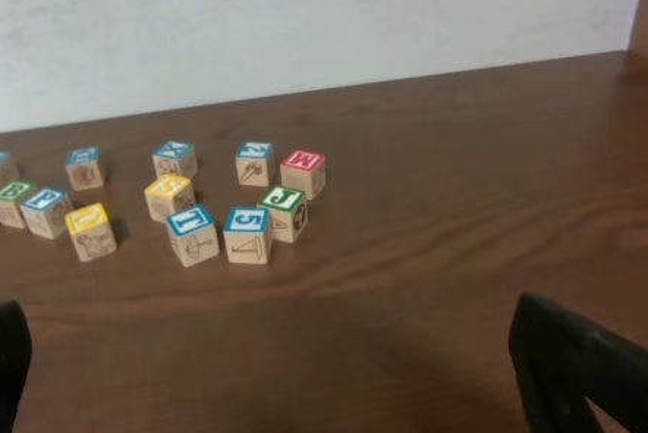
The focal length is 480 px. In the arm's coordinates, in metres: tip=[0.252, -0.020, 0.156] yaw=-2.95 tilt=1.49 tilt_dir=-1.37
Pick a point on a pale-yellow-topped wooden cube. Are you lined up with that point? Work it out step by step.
Pale-yellow-topped wooden cube: at (87, 220)
Spot straight below the gripper: below the image
Gap right in the image ≈ -0.154 m
Gap up in the image ≈ 0.238 m
Image right, in the arm's axes = (cos(yaw), sin(yaw)) = (cos(-2.95), sin(-2.95)) = (-0.982, -0.190)
Image up, in the arm's axes = (-sin(yaw), cos(yaw)) = (0.190, -0.982)
Move = gap right · image right + gap up · image up = -0.154 · (-0.982, -0.190) + 0.238 · (0.190, -0.982) = (0.196, -0.204) m
New position = tip + move = (0.252, -0.020) + (0.196, -0.204) = (0.448, -0.224) m
Distance to move = √(0.196² + (-0.204)²) = 0.283 m
Lined up (within 0.02 m)? 0.283 ≥ 0.02, so no
